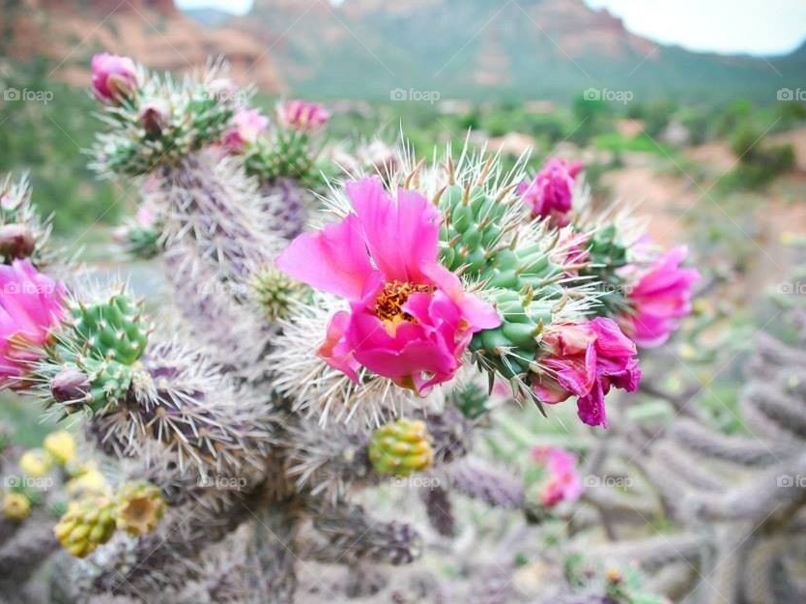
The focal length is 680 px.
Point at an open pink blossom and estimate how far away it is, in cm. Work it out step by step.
Position in the image: (388, 289)
Edges: (346, 186), (443, 380)
Apparent size = √((443 - 346)² + (380 - 186)²) = 217 px
True size ≈ 6.5 cm
Depth = focal length × true size / apparent size = 680 × 6.5 / 217 = 20.4 cm
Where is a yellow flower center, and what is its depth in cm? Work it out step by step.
Position in the image: (396, 302)
Edges: (380, 320), (415, 283)
Apparent size = √((415 - 380)² + (320 - 283)²) = 51 px
True size ≈ 1.6 cm
Depth = focal length × true size / apparent size = 680 × 1.6 / 51 = 21.3 cm
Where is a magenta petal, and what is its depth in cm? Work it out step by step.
Position in the image: (396, 228)
Edges: (362, 179), (423, 281)
Apparent size = √((423 - 362)² + (281 - 179)²) = 119 px
True size ≈ 3.6 cm
Depth = focal length × true size / apparent size = 680 × 3.6 / 119 = 20.6 cm
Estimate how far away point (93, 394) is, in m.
0.248
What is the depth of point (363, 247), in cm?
21.2
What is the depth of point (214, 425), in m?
0.284
